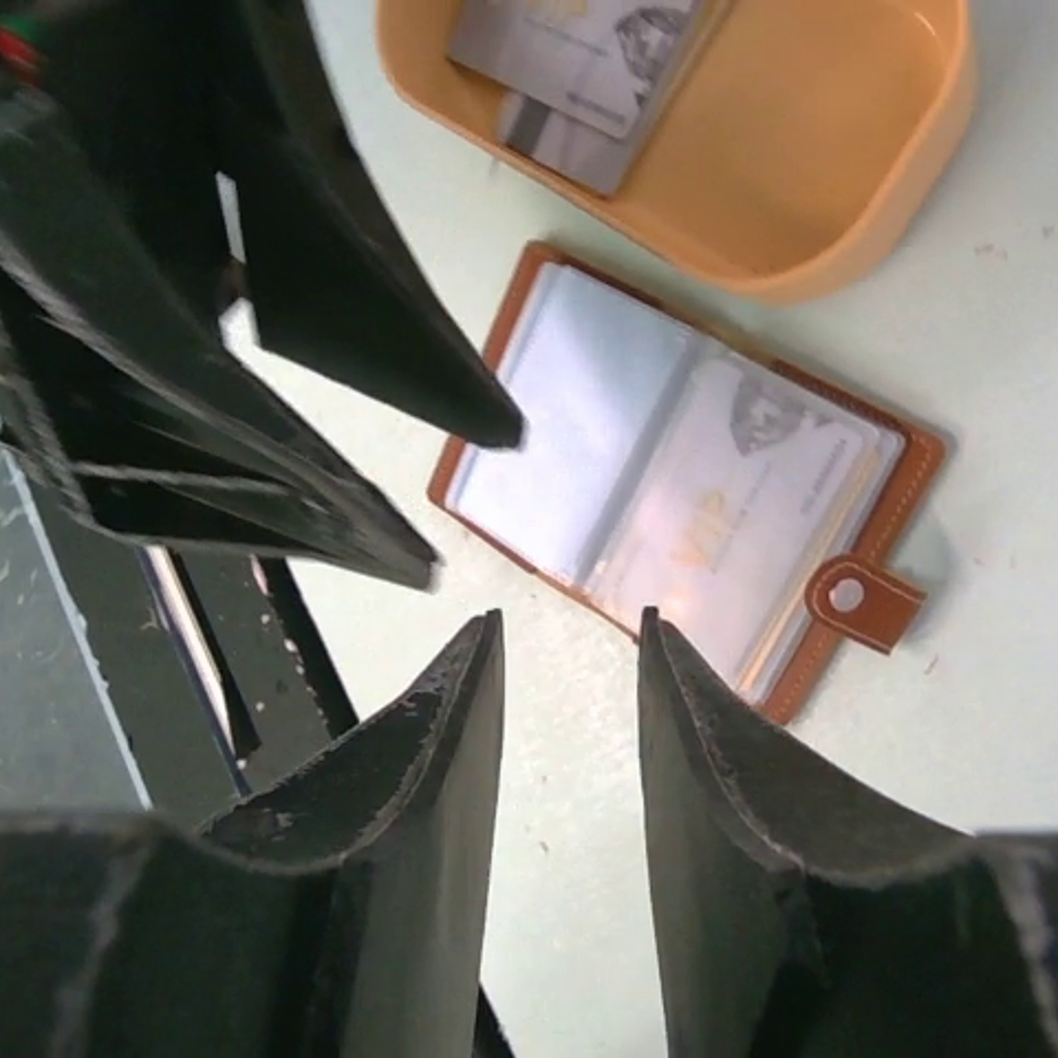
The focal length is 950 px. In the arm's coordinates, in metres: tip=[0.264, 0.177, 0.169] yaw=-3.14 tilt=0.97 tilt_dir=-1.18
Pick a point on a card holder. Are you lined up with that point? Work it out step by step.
Card holder: at (860, 600)
Where the gripper would land if it went straight down: (815, 575)
Gap right in the image: about 0.016 m
Gap up in the image: about -0.005 m
Image right, in the arm's axes = (cos(yaw), sin(yaw)) = (cos(-3.14), sin(-3.14)) = (-1.000, -0.002)
Image up, in the arm's axes = (-sin(yaw), cos(yaw)) = (0.002, -1.000)
Move = gap right * image right + gap up * image up = 0.016 * (-1.000, -0.002) + (-0.005) * (0.002, -1.000) = (-0.016, 0.005) m
Goal = tip + move = (0.264, 0.177) + (-0.016, 0.005) = (0.248, 0.182) m
Length of the move = sqrt((-0.016)^2 + 0.005^2) = 0.017 m
Lined up (within 0.02 m)? 0.017 < 0.02, so yes
